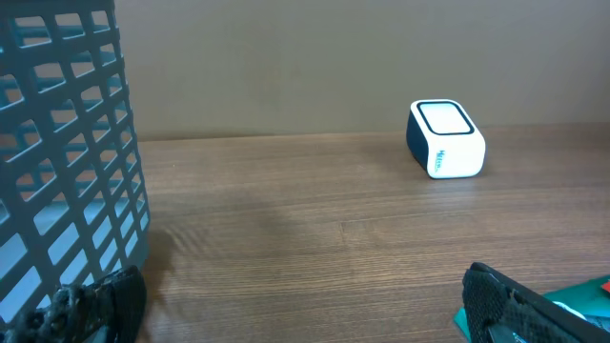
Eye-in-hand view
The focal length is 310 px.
Input: How far laterally do the gripper fingers have to travel to be aligned with the small white box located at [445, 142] (cm)? Roughly is fine. Digits only. Positive means right.
Output: 20
Input: How much does the wrist need to advance for the fingertips to be even with the small white box (cm)? Roughly is fine. Digits only.
Output: 35
